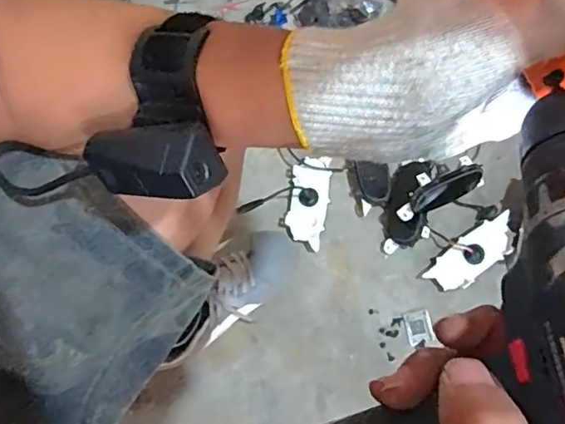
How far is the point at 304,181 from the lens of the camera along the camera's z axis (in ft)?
2.675

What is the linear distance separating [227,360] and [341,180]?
0.312 metres

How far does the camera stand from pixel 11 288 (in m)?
0.365

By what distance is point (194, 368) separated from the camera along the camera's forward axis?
76.8 centimetres

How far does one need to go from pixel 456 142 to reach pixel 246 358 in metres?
0.573

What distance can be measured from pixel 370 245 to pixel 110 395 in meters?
0.445

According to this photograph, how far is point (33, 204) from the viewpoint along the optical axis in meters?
0.356

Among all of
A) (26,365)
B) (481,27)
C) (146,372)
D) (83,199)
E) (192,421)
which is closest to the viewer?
(481,27)

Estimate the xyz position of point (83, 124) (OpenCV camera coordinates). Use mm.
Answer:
(-109, -48, 301)

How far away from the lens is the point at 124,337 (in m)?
0.432

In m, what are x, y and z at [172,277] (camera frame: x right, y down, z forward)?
(-0.084, 0.050, 0.419)

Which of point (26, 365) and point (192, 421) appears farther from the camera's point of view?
point (192, 421)

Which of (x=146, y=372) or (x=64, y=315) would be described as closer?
(x=64, y=315)

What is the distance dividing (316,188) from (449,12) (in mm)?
602

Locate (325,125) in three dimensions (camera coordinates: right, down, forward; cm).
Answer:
(2.0, -4.0, 24.9)

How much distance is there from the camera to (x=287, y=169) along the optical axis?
0.822 meters

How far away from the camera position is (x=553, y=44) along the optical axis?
0.209m

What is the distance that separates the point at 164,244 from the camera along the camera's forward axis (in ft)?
1.274

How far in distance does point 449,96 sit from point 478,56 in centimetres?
1.8

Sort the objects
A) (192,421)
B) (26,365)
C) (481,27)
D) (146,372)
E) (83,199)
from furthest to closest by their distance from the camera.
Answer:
(192,421) > (146,372) > (26,365) > (83,199) > (481,27)

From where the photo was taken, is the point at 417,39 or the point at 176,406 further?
the point at 176,406

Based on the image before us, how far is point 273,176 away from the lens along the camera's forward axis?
0.832 meters

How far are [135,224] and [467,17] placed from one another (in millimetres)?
249
